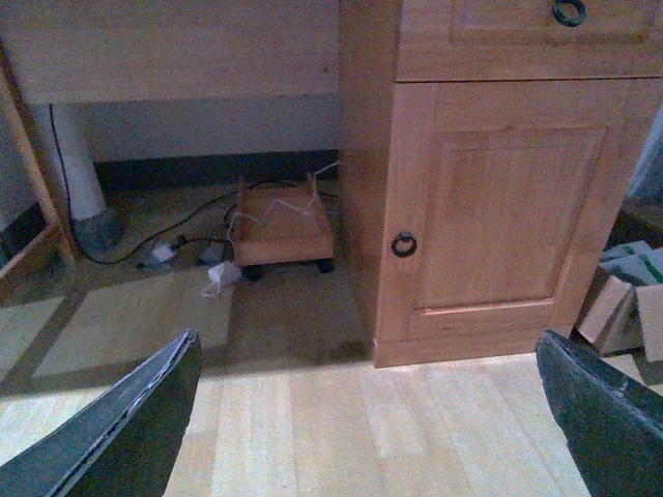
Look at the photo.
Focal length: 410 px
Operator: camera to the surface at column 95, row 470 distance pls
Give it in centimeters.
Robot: 6.3cm
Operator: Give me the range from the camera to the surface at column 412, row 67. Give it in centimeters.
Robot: 54.4cm
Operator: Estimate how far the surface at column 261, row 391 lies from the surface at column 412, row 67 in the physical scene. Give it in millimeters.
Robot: 604mm
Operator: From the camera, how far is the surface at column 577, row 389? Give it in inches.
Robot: 3.4in
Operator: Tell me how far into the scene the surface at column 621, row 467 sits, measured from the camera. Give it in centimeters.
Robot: 7.5cm
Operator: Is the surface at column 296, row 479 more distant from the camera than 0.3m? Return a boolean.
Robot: true
